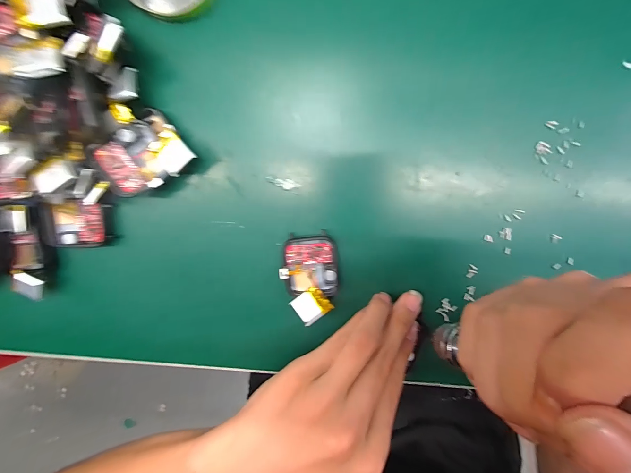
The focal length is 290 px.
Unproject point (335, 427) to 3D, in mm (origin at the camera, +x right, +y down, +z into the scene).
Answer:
(10, 99, 150)

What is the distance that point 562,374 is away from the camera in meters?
0.078

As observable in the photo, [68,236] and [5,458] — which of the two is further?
[5,458]

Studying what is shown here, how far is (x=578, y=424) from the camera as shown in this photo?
0.246 feet

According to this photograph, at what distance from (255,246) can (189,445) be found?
0.153 metres

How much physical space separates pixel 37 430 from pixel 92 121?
1.526 m

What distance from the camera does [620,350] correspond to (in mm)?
73

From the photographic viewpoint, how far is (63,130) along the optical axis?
0.532 feet

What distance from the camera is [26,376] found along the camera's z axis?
40.21 inches

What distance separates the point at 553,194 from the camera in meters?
0.191

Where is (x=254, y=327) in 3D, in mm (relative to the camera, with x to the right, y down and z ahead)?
(-57, 85, 271)

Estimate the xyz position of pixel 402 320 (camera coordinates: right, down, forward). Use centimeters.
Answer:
(5.7, 5.5, 18.9)

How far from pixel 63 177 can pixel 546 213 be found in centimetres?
30.0

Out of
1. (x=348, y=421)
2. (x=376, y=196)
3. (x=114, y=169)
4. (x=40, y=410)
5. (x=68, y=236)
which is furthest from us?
(x=40, y=410)

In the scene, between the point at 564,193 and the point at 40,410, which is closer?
the point at 564,193

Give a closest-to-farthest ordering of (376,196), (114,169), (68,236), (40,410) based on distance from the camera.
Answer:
(114,169), (68,236), (376,196), (40,410)

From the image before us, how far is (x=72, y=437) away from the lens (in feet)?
3.674

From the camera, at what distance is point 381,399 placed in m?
0.169

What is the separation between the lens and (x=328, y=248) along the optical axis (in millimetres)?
200

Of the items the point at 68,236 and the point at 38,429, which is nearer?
the point at 68,236

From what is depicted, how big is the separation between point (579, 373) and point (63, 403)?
59.89 inches

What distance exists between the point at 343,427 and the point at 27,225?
0.243 meters

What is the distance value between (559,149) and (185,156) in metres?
0.238
